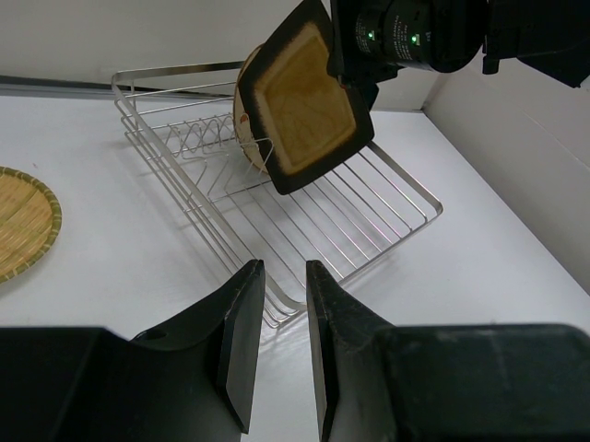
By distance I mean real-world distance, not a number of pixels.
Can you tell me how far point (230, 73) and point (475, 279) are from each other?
1.933 ft

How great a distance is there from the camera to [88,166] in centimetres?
49.5

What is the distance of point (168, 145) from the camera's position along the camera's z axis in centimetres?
57.6

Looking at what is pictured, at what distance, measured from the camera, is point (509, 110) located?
32.00 inches

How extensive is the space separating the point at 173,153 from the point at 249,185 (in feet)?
0.420

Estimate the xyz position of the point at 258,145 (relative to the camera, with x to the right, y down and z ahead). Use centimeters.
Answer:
(-5.8, -12.0, 53.3)

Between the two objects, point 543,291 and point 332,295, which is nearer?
point 332,295

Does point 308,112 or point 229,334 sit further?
point 308,112

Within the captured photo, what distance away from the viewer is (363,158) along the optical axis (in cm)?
72.8

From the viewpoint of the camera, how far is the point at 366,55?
0.311m

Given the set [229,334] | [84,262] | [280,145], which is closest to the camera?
[229,334]

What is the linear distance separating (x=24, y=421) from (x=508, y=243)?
808mm

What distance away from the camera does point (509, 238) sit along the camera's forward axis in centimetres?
72.0

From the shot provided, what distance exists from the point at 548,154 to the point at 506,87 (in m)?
0.182

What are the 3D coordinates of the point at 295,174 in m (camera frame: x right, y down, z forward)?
(-0.003, -0.071, 0.498)

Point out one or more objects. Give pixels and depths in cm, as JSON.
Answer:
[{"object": "cream plate", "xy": [244, 118], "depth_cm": 54.8}]

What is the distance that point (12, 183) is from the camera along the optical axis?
423 millimetres

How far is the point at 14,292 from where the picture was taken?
0.364 metres
